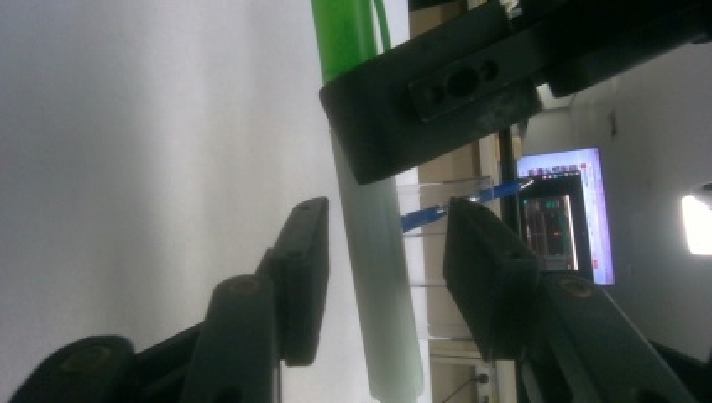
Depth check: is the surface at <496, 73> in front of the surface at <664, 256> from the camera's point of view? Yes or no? Yes.
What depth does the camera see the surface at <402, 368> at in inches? 3.9
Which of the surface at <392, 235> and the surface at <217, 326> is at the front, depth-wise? surface at <217, 326>
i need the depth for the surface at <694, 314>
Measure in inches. 90.8
